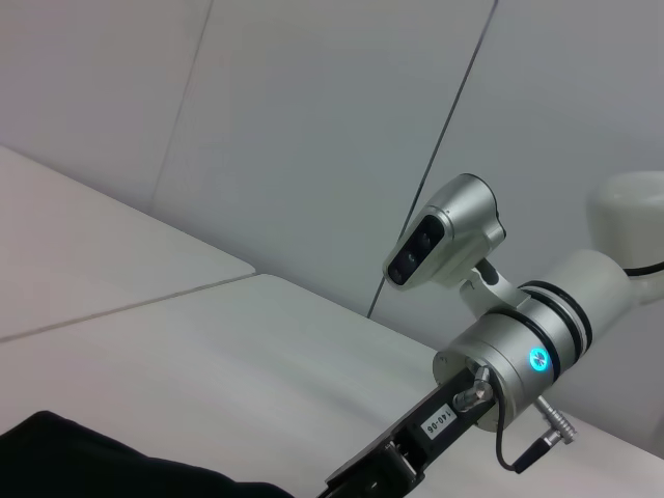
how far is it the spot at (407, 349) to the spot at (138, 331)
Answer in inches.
About 13.9 in, straight-line.
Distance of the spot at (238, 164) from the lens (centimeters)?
It's roughly 90.6 cm from the lens.
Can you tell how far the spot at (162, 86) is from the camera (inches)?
36.2 in.
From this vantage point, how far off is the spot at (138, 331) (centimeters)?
Maybe 57.3 cm.
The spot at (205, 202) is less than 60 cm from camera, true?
no
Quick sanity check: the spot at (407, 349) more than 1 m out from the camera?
no
